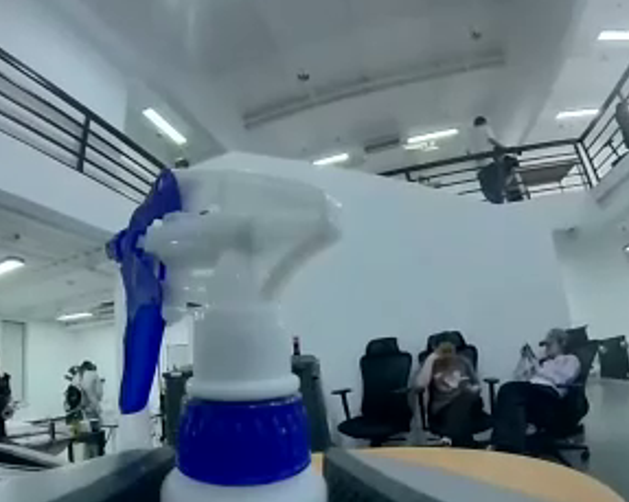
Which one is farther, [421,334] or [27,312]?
[27,312]

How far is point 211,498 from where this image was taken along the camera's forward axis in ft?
0.202

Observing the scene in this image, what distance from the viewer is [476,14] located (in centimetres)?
392.3

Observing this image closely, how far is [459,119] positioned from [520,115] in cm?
119.1

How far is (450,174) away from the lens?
4.407 metres

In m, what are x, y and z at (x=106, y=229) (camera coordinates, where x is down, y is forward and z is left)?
(-0.237, 2.596, 1.836)

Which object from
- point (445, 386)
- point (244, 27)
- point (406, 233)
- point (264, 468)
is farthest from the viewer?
point (244, 27)

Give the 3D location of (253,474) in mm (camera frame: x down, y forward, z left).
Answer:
(52, 66, 13)

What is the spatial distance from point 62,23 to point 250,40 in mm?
2266

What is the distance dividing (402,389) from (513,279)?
4.402 feet

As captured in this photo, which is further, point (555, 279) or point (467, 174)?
point (467, 174)

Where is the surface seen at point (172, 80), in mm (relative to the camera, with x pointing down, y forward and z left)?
(-2438, 4138, 1893)

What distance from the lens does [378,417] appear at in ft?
8.100

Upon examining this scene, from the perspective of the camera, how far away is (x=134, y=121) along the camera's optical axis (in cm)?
409.4

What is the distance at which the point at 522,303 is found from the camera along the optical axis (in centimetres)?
261.9

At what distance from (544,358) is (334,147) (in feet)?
16.729

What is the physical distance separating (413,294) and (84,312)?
4.887 meters

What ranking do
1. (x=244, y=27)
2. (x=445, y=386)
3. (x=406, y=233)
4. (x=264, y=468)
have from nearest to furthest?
1. (x=264, y=468)
2. (x=445, y=386)
3. (x=406, y=233)
4. (x=244, y=27)

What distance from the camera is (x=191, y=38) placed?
145.29 inches

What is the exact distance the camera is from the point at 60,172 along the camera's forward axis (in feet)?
7.216

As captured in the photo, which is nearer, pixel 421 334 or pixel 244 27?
pixel 421 334

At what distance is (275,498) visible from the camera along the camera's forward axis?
0.215 ft

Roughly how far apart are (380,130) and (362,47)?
1903 mm
